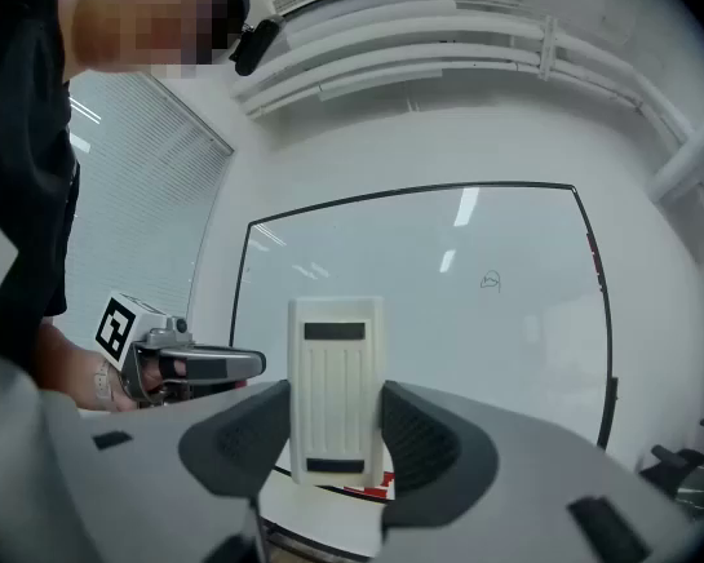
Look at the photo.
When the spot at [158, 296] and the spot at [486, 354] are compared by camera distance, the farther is the spot at [158, 296].
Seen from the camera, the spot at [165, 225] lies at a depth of 0.695 meters.
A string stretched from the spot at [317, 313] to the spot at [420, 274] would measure 0.446 meters.
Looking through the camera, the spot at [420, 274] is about 0.509 meters away.
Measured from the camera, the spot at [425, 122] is 1.016 meters away.
